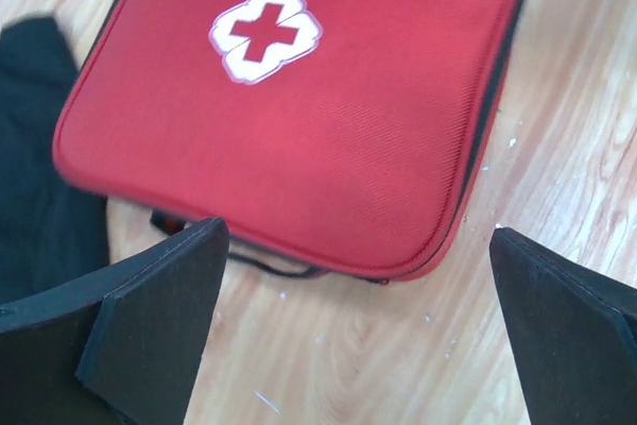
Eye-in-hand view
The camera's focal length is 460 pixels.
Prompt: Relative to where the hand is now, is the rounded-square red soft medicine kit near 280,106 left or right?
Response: left

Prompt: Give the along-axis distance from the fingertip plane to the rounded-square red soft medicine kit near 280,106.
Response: 4.2 in

